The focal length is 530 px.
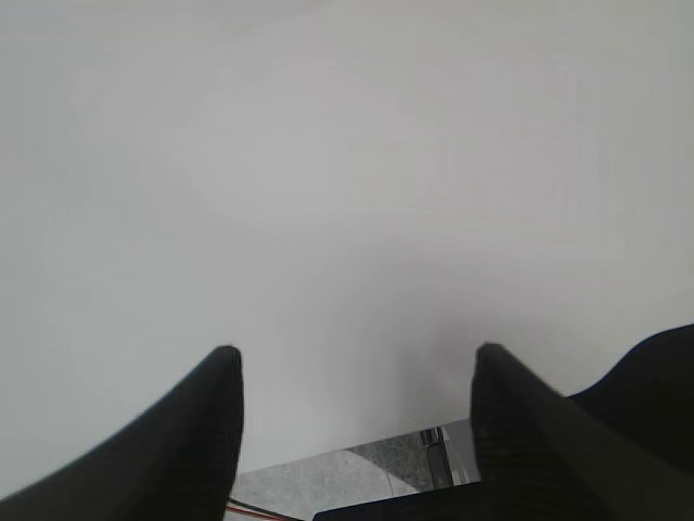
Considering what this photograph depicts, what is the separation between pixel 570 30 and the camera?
324mm

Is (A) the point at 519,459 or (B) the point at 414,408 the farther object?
(B) the point at 414,408

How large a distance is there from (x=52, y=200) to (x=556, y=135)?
32.3 cm

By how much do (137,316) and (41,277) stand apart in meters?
0.069

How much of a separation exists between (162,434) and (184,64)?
0.307 m

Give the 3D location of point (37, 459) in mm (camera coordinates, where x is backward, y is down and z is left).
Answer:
(-353, 142, 204)

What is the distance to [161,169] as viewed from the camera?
34.5 cm

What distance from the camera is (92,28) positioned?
346 millimetres

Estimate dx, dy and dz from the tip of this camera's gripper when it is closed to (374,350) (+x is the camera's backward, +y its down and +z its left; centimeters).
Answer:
(-21.4, 3.5, -1.5)

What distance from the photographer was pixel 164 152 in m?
0.345

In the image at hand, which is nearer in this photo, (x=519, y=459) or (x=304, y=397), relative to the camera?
(x=519, y=459)

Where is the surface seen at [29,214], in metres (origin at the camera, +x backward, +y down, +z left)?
(-0.352, -0.019, 0.208)

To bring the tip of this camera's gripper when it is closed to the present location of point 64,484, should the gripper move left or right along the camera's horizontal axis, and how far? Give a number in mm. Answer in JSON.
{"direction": "left", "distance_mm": 38}

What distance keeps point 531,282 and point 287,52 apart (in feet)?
0.686

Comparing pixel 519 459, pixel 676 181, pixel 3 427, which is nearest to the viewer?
pixel 519 459

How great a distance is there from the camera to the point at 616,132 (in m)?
0.324

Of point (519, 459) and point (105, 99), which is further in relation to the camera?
point (105, 99)

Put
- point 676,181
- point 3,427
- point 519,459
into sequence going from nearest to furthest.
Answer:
point 519,459
point 676,181
point 3,427

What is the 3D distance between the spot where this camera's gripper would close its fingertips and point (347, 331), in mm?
217

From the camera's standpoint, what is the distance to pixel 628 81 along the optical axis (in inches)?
12.68

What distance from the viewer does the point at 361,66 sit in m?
0.335

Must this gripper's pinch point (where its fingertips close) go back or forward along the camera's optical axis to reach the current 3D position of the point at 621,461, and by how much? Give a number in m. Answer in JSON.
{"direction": "back", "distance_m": 0.046}

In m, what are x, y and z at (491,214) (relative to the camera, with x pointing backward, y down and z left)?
(-0.330, -0.018, -0.089)

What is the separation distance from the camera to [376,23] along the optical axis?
13.12 inches

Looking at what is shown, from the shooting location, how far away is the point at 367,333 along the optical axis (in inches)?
13.21

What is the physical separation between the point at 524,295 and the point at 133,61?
0.288 meters

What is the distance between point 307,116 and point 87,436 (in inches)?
9.90
